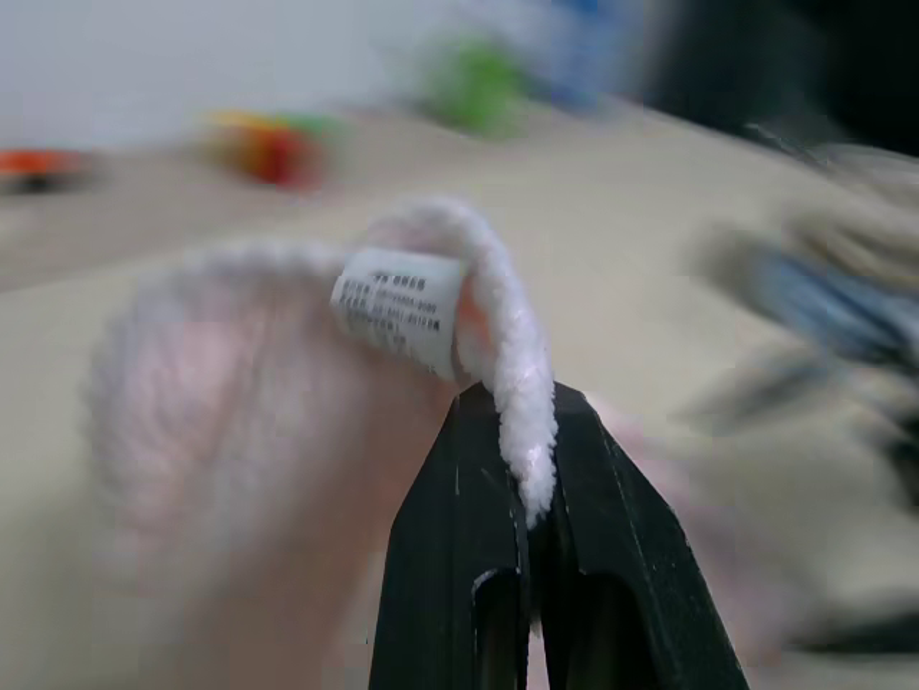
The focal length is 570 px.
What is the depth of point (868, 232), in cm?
34.9
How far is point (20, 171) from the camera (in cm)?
42.6
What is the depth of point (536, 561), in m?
0.065
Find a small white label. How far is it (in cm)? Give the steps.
Position in the image: (395, 309)
Opposite edges: (390, 351), (404, 251)
Apparent span = sqrt((404 - 390)**2 + (351 - 251)**2) = 101 px
Actual span ~ 1.8 cm
Depth = focal length * actual span / apparent span = 570 * 1.8 / 101 = 10.2 cm
